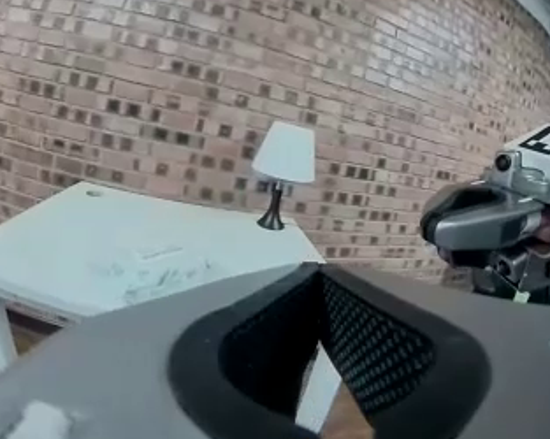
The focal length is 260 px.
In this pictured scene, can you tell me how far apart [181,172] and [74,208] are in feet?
1.203

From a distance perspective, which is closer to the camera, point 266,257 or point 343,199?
point 266,257

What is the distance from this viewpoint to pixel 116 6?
0.660 metres

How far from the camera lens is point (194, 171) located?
93.1 cm

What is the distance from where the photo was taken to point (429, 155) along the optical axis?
3.691ft

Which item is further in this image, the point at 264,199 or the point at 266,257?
the point at 264,199

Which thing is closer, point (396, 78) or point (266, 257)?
point (266, 257)

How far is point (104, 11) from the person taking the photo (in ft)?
2.161

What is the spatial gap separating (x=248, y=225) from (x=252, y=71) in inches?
21.38

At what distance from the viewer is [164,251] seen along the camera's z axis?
23.77 inches

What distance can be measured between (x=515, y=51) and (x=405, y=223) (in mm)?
1366

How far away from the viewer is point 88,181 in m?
0.871

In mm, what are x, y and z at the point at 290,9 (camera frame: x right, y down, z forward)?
(41, -765, 773)

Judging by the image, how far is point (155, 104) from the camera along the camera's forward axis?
821 millimetres

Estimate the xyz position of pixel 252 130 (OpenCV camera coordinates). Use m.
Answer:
(-0.087, -0.314, 0.918)

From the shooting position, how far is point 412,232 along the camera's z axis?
124.8 cm

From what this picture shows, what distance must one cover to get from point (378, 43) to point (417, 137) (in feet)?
1.564
